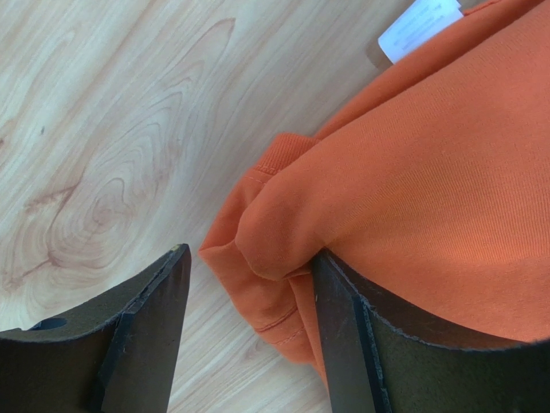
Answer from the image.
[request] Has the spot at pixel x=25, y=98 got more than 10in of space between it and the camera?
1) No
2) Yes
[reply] 1
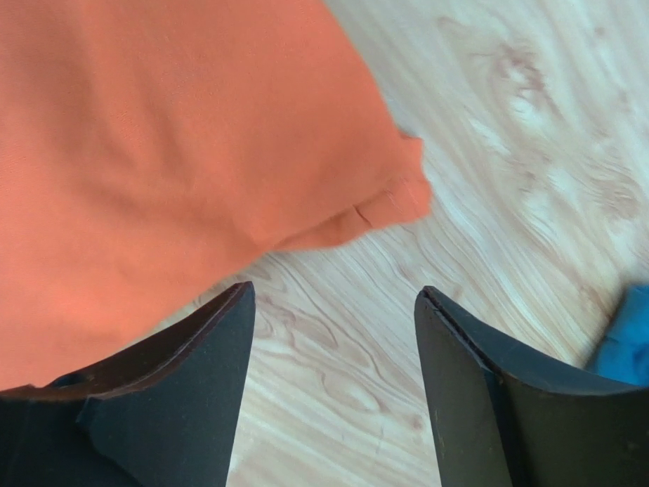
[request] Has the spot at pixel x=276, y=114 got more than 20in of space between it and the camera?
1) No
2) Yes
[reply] 1
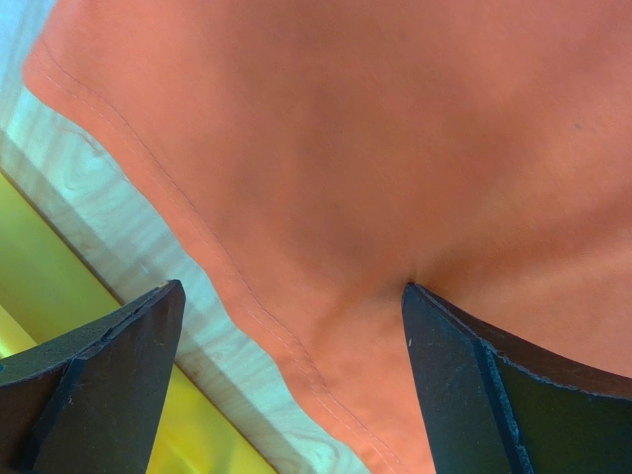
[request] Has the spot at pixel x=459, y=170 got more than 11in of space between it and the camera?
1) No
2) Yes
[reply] 1
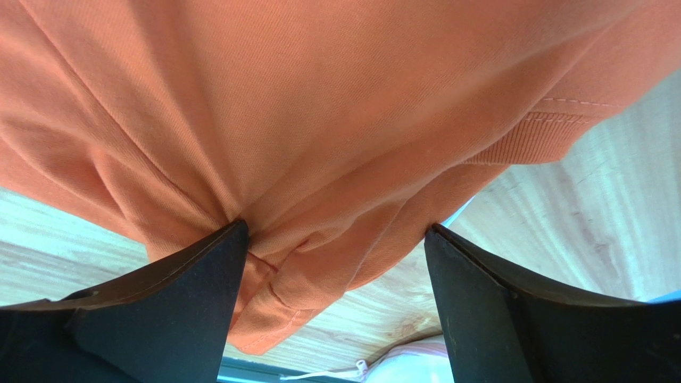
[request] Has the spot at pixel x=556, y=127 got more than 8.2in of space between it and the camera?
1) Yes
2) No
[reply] 2
